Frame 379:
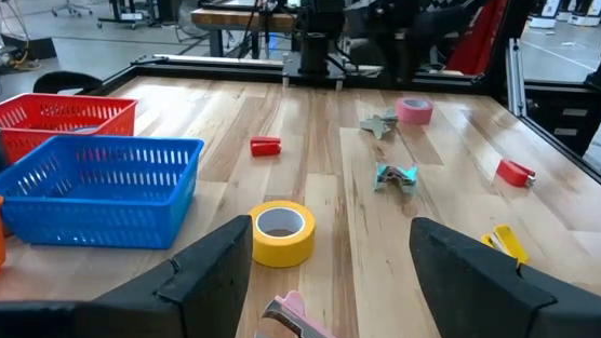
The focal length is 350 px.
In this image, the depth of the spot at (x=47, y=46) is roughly 323.0 centimeters.
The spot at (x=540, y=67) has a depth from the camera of 232.5 centimeters.
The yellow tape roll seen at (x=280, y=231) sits 31.9 centimeters from the camera.
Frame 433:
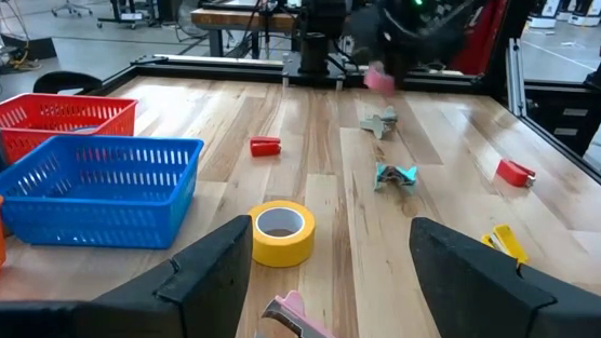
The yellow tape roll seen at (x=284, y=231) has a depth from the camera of 32.0 centimeters.
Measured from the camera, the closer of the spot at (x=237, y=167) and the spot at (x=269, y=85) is the spot at (x=237, y=167).
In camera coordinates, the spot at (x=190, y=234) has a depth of 32.7 centimeters.
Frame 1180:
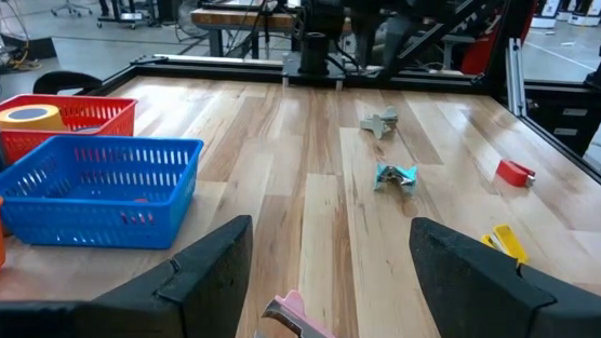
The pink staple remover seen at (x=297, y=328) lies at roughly 22.8 centimeters from the camera.
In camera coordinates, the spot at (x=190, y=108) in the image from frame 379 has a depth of 60.0 centimeters.
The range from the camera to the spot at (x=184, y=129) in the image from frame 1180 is 52.5 centimeters.
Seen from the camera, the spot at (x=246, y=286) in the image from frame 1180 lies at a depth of 9.7 centimeters.
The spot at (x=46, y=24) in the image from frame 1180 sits 399.6 centimeters from the camera.
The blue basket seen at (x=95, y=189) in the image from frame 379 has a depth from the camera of 37.3 centimeters.
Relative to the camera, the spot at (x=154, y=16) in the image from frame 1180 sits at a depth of 388.7 centimeters.
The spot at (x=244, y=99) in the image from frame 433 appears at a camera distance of 64.8 centimeters.
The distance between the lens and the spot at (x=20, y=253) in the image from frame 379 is 29.3 centimeters.
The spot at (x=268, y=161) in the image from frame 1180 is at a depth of 45.2 centimeters.
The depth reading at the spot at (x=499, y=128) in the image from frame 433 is 57.6 centimeters.
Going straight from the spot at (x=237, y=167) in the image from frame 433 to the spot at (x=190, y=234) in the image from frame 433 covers 12.7 centimeters.
